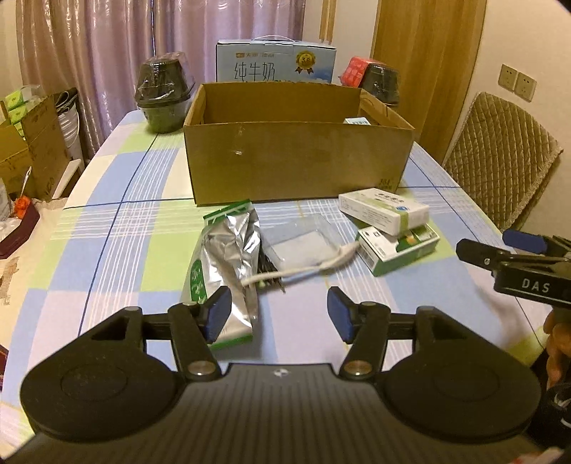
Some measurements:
What's the depth to the spot at <460, 144>?
A: 2.380 meters
B: 4.017 meters
C: 0.836 meters
D: 1.411 meters

C

distance from camera to the green-white box at <398, 250>?
A: 0.554 meters
B: 0.296 meters

B

Report the depth value at the spot at <258, 268>.
A: 0.482 meters
B: 0.290 meters
C: 1.333 meters
D: 0.802 meters

B

What's the distance from my viewpoint to the silver foil pouch at <225, 264>?
A: 0.401 meters
B: 0.155 meters
C: 0.096 meters
D: 0.249 meters

D

What's the distance to the open cardboard box at <296, 161> from the camera position?
A: 0.736 meters
B: 0.345 meters

B

What's the depth to the blue milk carton at <277, 66>?
A: 0.296 meters
B: 0.507 meters

B

What distance separates the spot at <314, 213> from the camera?
A: 0.380 meters
B: 0.806 meters

A

